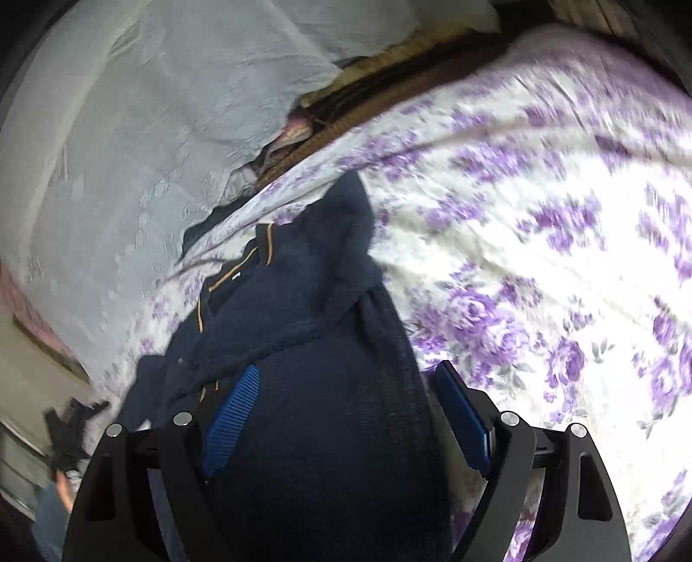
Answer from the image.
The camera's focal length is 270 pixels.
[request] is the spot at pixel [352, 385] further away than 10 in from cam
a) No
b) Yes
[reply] a)
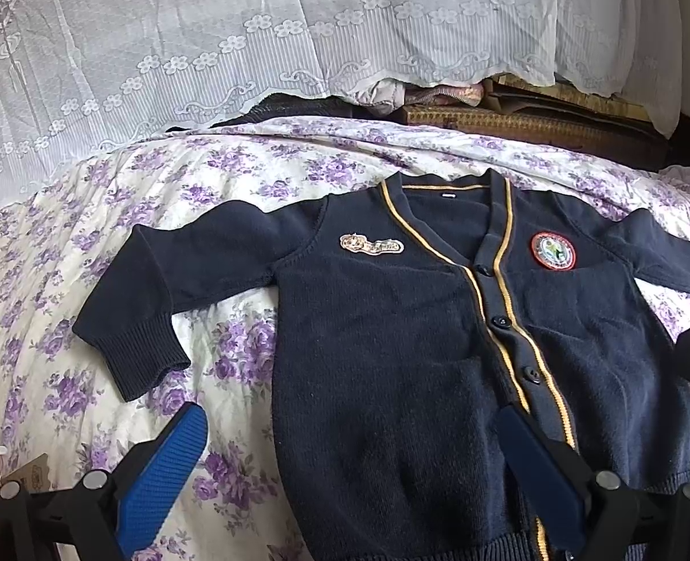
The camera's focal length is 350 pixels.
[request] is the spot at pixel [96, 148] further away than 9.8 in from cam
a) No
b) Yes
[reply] b)
